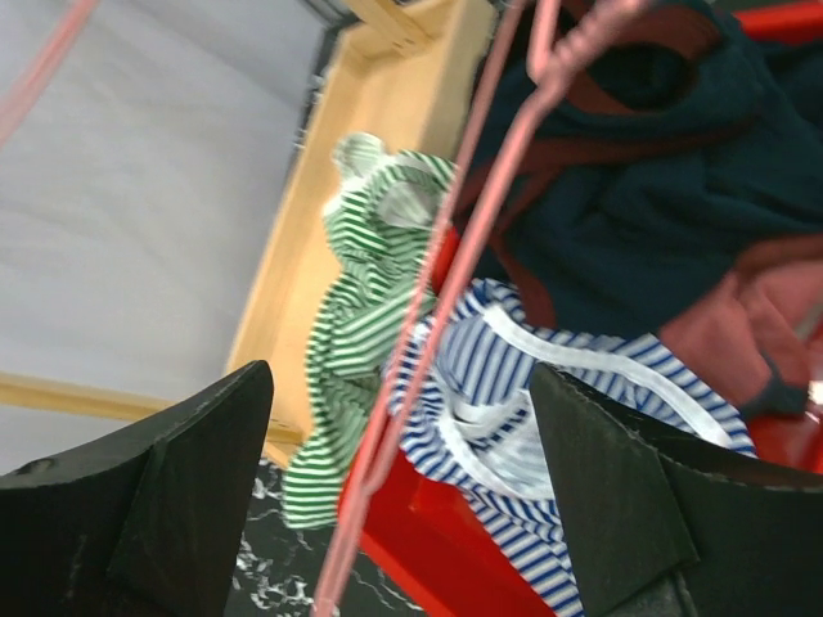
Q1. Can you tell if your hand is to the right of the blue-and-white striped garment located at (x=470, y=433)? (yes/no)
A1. No

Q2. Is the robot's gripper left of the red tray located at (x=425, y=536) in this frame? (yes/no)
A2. Yes

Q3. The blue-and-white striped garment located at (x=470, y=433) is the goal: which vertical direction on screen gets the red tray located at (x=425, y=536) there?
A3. Up

